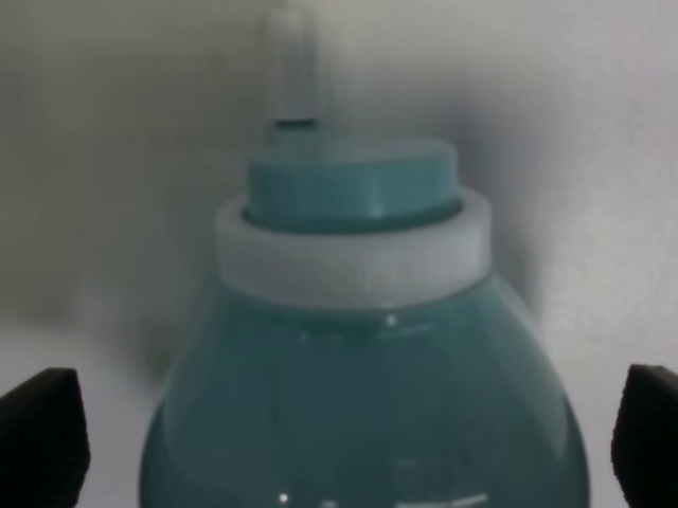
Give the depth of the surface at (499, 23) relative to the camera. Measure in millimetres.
133 millimetres

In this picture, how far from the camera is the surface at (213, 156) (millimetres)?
139 millimetres

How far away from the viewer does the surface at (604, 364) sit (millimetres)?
154 millimetres

